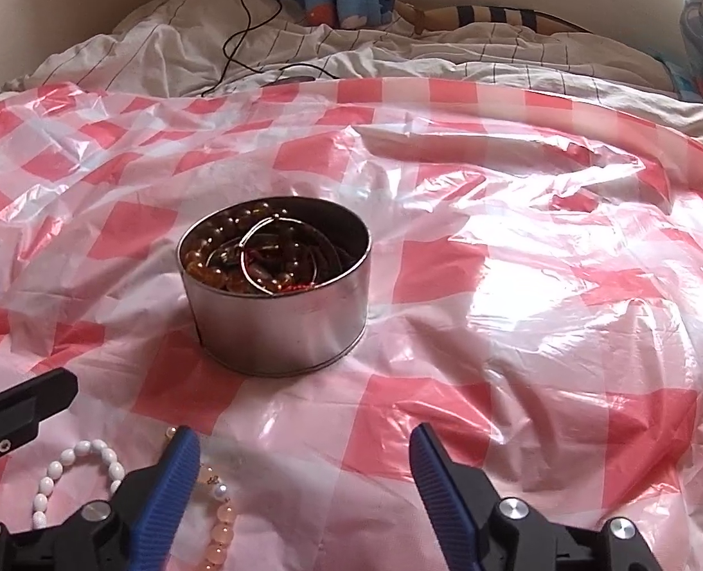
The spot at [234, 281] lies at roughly 0.19m from the camera.
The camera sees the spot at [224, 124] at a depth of 0.46m.
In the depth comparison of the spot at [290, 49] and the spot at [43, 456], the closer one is the spot at [43, 456].
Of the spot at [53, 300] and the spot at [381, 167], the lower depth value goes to the spot at [53, 300].
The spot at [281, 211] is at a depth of 0.23m.
